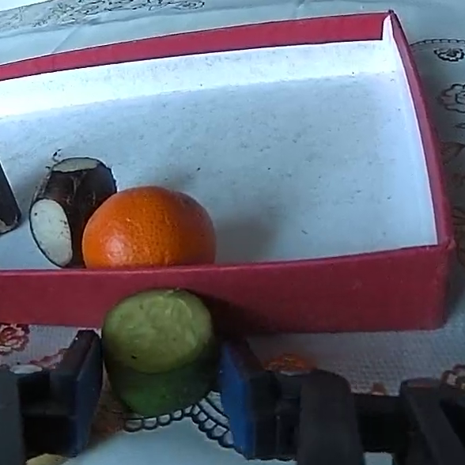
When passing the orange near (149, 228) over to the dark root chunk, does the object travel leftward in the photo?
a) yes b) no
a)
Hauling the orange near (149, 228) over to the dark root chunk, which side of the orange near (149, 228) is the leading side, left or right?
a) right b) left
b)
